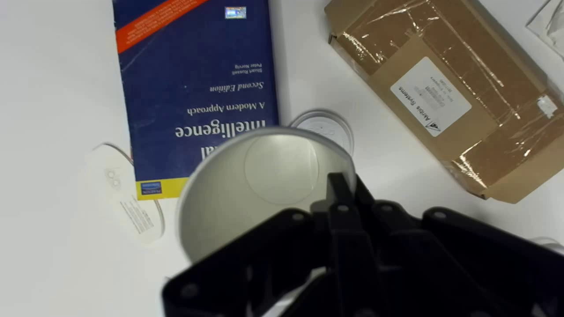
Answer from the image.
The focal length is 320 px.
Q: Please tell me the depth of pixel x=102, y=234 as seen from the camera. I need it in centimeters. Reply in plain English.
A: Measured from the camera, pixel x=102, y=234 is 45.9 centimeters away.
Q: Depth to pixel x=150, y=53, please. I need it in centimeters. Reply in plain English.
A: The camera is separated from pixel x=150, y=53 by 38.1 centimeters.
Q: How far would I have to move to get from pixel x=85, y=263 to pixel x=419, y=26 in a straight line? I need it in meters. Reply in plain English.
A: Taking depth into account, pixel x=85, y=263 and pixel x=419, y=26 are 0.537 meters apart.
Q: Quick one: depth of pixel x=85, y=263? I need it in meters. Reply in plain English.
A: Pixel x=85, y=263 lies at roughly 0.467 meters from the camera.
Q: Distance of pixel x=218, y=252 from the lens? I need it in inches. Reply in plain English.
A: From the viewpoint of this photo, pixel x=218, y=252 is 4.0 inches away.
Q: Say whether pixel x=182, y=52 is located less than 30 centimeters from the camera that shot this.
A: no
